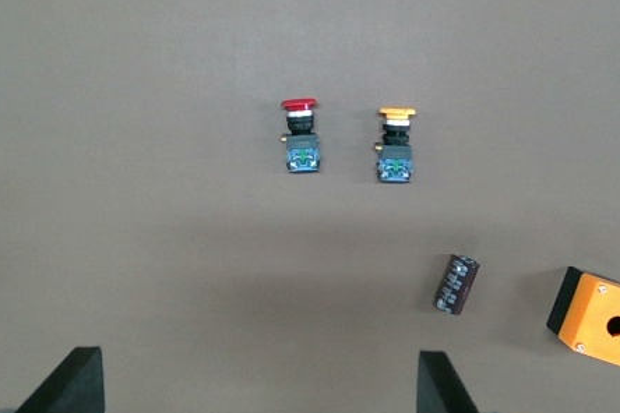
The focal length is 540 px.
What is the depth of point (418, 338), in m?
0.620
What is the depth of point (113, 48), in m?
0.596
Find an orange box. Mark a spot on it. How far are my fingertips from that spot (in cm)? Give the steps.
Where the fingertips would meet: at (265, 364), depth ≈ 16.4 cm
Orange box: at (606, 320), depth ≈ 54.8 cm
Forward = object depth - fingertip depth = 54.8 - 16.4 = 38.4 cm
Right of the fingertips ≈ 32.4 cm
Down from the fingertips ≈ 9.6 cm
Straight-line distance = sqrt(forward^2 + right^2 + down^2) = sqrt(38.4^2 + 32.4^2 + 9.6^2) = 51.2 cm
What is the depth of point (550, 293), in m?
0.612
